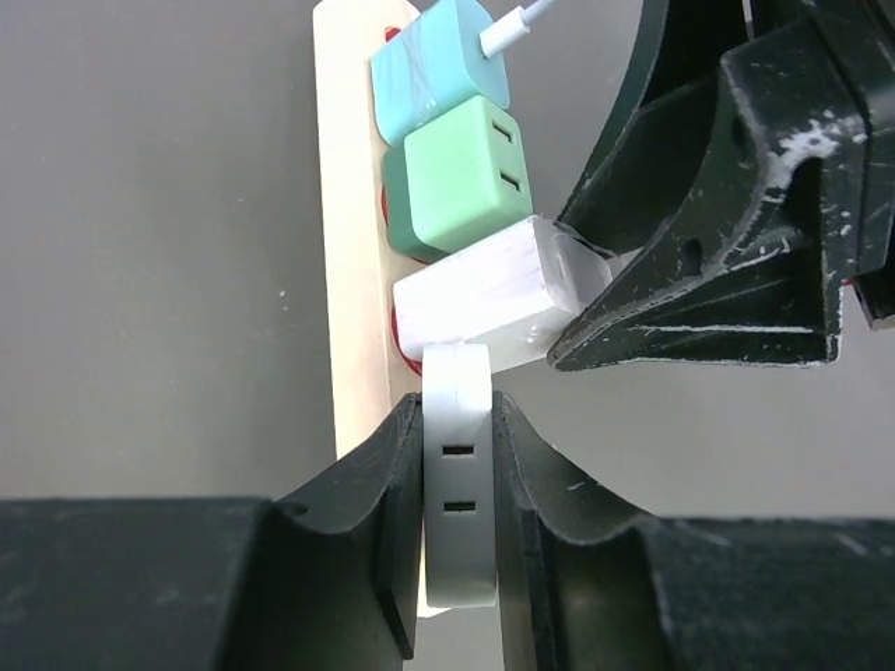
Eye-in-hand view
The white adapter seen at column 508, row 292 is offset from the green twin-USB charger seen at column 455, row 178, in the camera's directions, by 0.015 m to the right, 0.038 m down and 0.016 m back.
Looking at the image, the teal charger seen at column 434, row 66 is positioned relative to the green twin-USB charger seen at column 455, row 178 in this vertical direction: up.
